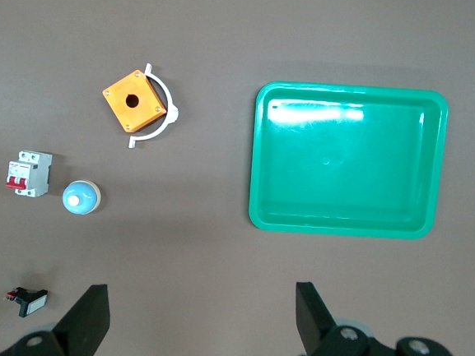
Can I get the width of the tray?
The span of the tray from edge to edge is 33.1 centimetres.

Next, the distance between the tray at (348, 155) and the breaker at (28, 175).
In the real scene, the tray at (348, 155) and the breaker at (28, 175) are separated by 55.9 centimetres, point to point.

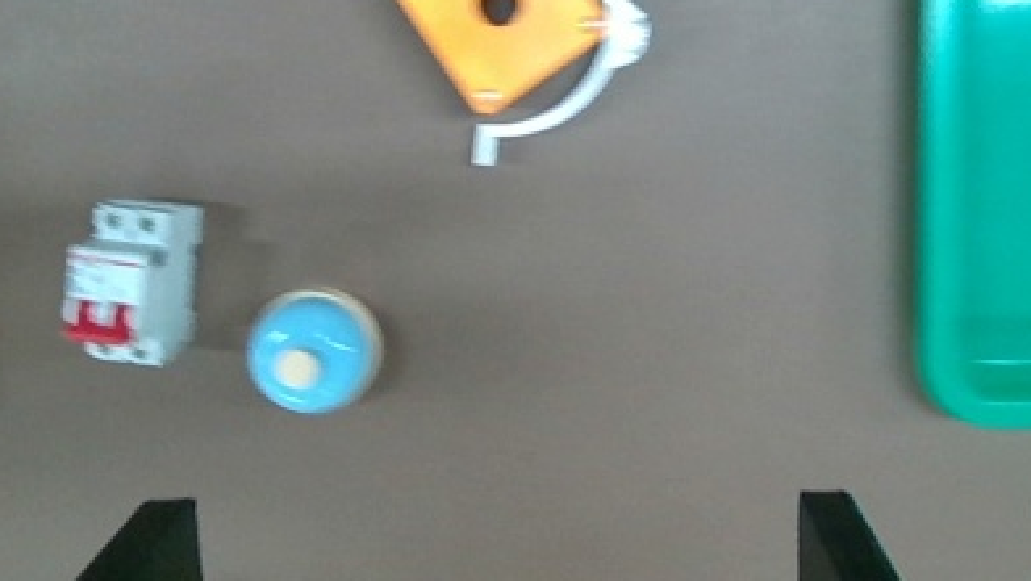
Can I get the width of the breaker at (130, 277)?
The span of the breaker at (130, 277) from edge to edge is 6.5 centimetres.

